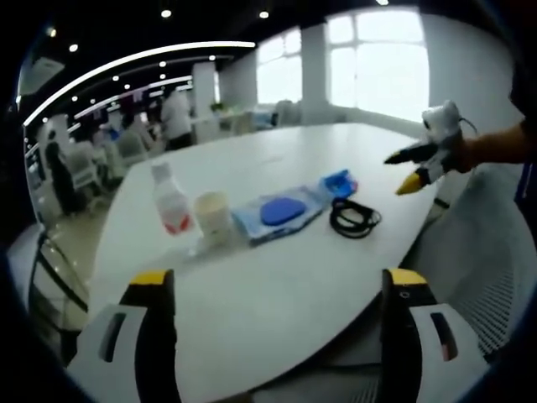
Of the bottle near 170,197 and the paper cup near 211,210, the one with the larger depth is the paper cup.
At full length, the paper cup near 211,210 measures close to 10.2 cm.
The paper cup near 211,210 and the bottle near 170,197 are 7.9 cm apart.
